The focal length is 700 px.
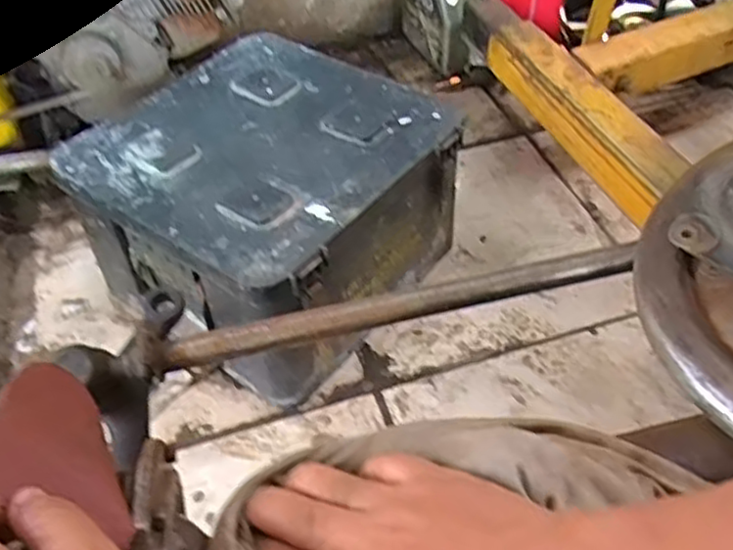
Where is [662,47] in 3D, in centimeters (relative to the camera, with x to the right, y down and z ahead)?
(43.0, -33.1, 101.3)

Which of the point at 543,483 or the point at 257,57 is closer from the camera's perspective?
the point at 543,483

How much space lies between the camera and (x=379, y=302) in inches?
18.66

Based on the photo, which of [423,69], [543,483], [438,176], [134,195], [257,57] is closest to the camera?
[543,483]

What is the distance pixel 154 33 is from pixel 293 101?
0.260 m

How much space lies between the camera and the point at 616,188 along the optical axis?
885mm

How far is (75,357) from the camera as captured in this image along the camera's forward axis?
0.448 metres

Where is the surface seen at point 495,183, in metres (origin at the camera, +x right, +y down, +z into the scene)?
(0.199, -0.141, 1.074)

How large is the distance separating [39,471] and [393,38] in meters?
1.167

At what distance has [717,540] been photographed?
249 millimetres

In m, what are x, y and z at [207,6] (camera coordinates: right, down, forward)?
(-0.222, -0.376, 0.975)

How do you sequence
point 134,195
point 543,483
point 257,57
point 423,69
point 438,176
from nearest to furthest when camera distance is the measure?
point 543,483 < point 134,195 < point 438,176 < point 257,57 < point 423,69

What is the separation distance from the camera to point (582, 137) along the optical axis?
0.927m

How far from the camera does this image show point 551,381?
83.6 centimetres

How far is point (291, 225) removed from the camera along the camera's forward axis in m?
0.718

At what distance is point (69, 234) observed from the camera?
3.320 ft

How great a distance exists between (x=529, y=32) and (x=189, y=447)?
769mm

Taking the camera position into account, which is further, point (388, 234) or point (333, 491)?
point (388, 234)

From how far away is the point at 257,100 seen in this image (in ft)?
2.852

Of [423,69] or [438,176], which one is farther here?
[423,69]

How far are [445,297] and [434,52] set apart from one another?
866 millimetres

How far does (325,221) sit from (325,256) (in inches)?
1.69

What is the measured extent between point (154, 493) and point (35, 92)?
2.582 feet
